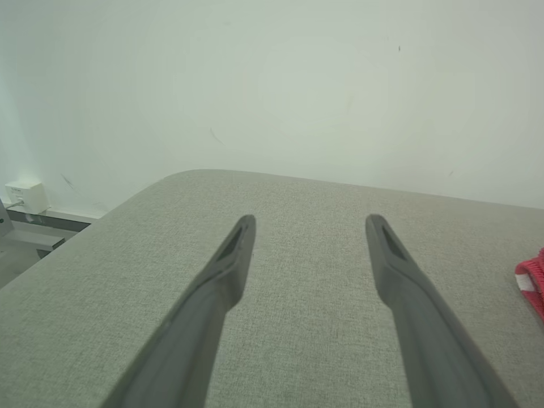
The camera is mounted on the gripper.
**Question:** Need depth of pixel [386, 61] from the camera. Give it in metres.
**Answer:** Looks like 0.552 metres.

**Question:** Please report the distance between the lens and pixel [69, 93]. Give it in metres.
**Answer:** About 0.737 metres.

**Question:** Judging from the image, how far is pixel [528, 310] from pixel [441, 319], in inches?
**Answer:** approx 11.0 inches

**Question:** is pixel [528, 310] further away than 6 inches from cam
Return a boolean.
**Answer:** True

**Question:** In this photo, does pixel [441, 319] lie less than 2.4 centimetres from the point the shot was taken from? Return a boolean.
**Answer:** False

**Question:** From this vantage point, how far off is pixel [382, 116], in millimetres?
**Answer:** It's roughly 596 millimetres from the lens.

